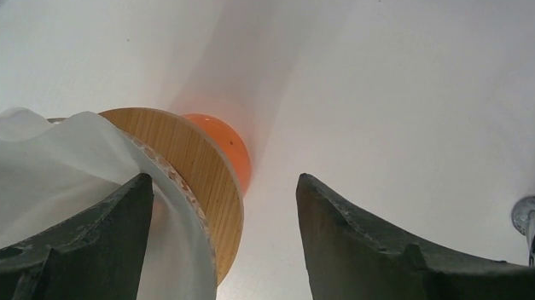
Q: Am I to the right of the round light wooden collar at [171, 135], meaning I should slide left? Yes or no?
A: Yes
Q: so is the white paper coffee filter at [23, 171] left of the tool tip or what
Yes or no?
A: Yes
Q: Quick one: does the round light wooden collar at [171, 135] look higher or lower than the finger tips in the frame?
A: Higher
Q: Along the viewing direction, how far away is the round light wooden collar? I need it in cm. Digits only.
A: 16.5
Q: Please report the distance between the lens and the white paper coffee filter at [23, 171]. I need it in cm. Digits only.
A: 12.5
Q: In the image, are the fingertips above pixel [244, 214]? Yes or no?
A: Yes
